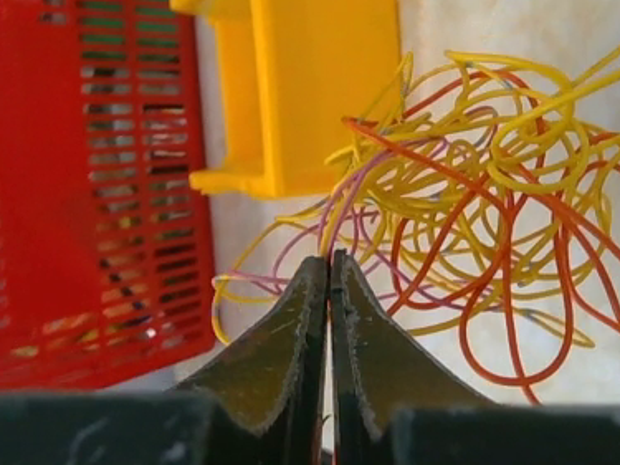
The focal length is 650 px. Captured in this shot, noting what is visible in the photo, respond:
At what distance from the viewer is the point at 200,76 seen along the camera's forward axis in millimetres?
624

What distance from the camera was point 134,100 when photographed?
59.4cm

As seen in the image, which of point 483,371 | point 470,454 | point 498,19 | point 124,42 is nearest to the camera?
point 470,454

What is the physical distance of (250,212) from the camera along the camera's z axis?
54.9 cm

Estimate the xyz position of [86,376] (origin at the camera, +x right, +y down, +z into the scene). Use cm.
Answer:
(-19.5, 12.5, 59.0)

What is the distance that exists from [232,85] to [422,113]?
171 mm

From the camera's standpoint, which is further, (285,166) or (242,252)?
(242,252)

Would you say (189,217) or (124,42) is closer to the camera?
(124,42)

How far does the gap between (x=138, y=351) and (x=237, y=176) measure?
0.335 m

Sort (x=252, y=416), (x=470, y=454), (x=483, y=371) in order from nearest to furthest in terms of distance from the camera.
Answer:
(x=470, y=454), (x=252, y=416), (x=483, y=371)

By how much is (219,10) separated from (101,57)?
0.217 m

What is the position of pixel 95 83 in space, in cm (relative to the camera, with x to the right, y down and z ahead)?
(-19.0, -13.2, 57.3)

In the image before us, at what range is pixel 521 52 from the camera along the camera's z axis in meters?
0.249

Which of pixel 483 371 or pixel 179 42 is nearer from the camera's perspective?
pixel 483 371

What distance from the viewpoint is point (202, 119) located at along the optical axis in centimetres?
63.2

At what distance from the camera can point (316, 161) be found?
0.303 meters

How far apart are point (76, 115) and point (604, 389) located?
48.1 cm

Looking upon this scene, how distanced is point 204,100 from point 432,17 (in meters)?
0.365

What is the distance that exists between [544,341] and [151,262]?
428 mm

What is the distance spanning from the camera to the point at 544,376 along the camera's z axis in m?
0.248

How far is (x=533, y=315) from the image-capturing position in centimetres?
26.4

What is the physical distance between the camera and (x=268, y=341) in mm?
94

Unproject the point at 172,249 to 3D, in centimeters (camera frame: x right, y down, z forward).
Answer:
(-12.9, 1.5, 62.4)
